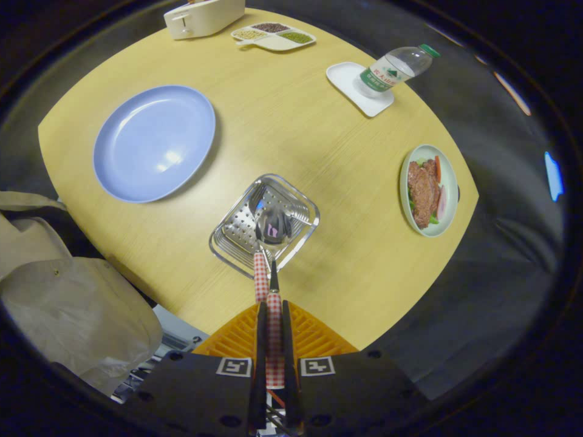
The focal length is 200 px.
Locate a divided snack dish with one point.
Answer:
[273,35]

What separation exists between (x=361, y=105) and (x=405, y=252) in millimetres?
332

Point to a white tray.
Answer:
(348, 82)

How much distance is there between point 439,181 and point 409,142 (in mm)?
107

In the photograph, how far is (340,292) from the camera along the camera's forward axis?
1.097ft

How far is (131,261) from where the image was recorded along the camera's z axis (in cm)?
26.1

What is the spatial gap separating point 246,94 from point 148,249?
336 millimetres

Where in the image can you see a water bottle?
(395, 69)

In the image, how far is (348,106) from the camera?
295mm

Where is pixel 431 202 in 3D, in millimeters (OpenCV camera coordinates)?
(262, -37, 303)

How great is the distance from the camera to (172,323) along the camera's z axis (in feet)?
3.106

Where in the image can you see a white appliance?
(203, 14)

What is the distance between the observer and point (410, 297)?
1.217 ft

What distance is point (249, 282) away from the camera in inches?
11.96

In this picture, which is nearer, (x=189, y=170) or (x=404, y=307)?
(x=189, y=170)

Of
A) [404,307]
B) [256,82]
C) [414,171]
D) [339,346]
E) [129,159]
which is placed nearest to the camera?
[339,346]

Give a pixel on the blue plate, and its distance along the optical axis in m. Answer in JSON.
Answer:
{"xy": [155, 142], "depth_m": 0.234}

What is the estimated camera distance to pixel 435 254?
0.366 metres

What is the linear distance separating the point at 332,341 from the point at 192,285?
0.282 metres

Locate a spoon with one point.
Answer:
(273, 226)

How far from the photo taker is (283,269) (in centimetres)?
30.8

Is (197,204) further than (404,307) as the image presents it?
No

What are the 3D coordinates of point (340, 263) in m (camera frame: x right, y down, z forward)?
(0.084, 0.086, 0.325)
